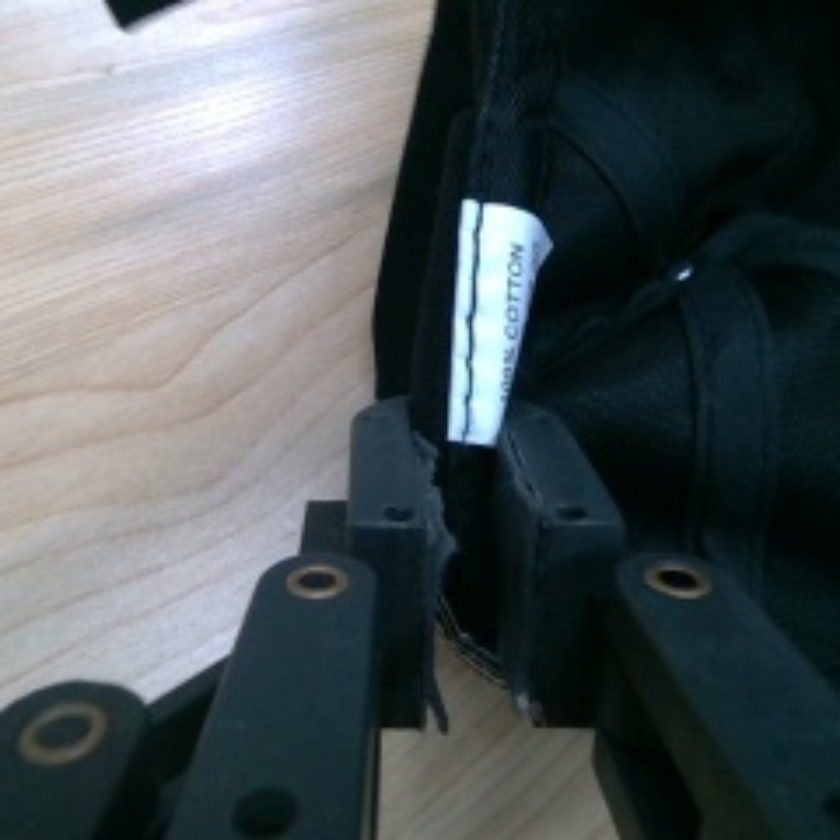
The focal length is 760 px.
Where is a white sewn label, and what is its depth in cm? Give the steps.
Location: (491, 316)
Edge pixels: (484, 447), (508, 207)
Size in the image = sqrt((508 - 484)^2 + (447 - 207)^2) = 241 px
Physical size: about 2.8 cm
Distance = focal length * physical size / size in the image = 760 * 2.8 / 241 = 8.8 cm
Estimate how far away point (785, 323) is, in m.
0.142
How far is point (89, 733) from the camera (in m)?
0.057
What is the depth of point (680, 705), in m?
0.058
